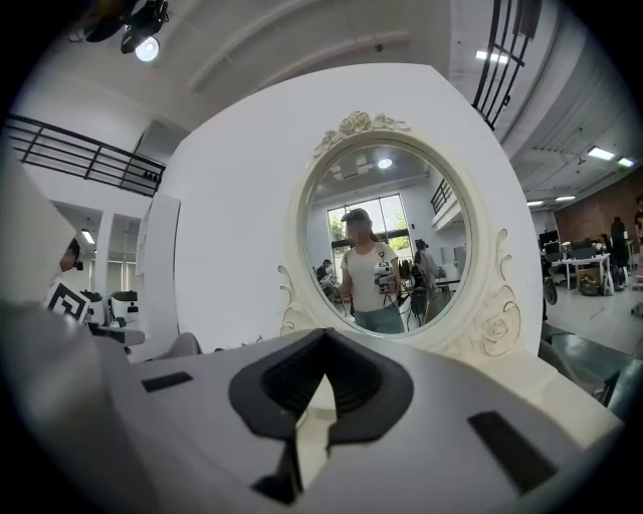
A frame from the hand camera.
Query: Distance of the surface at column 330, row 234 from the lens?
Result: 434 mm
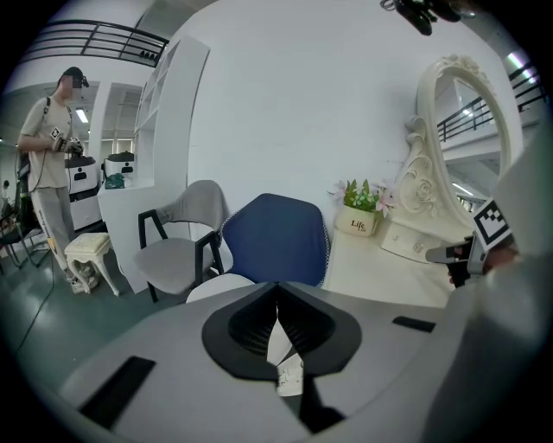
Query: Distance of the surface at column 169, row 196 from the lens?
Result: 774 mm
